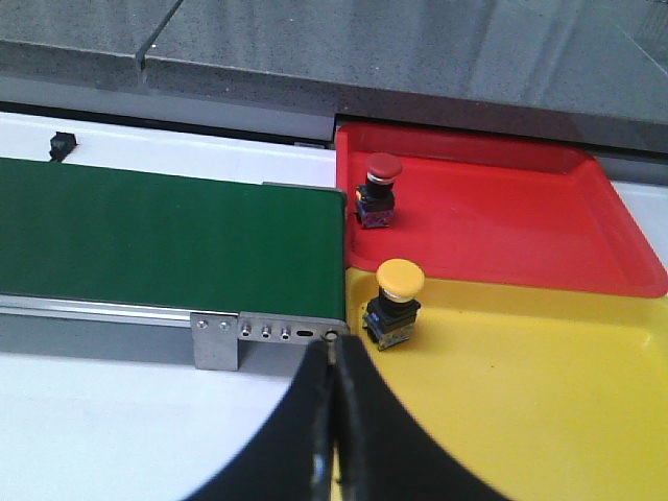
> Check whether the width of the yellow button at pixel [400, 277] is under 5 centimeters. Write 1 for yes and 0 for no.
1
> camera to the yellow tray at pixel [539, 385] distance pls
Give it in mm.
427 millimeters
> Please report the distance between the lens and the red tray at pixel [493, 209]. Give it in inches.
23.4 inches
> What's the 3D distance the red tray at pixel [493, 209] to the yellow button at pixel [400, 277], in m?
0.245 meters
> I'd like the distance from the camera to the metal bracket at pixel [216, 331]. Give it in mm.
372 millimeters
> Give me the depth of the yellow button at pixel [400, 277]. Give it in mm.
398 millimeters
